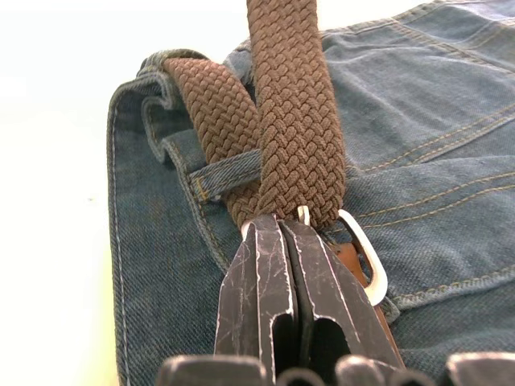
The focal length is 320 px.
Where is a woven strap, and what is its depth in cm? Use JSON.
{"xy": [294, 125], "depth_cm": 10.8}
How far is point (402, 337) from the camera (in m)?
0.097
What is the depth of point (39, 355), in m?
0.109
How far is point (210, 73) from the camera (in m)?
0.131
